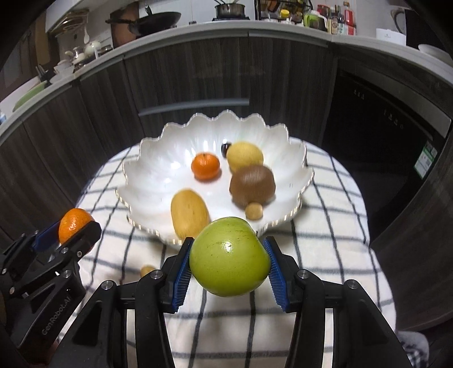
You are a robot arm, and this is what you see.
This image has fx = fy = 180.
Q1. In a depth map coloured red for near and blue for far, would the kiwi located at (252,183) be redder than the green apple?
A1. no

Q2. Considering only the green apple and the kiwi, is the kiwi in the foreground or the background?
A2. the background

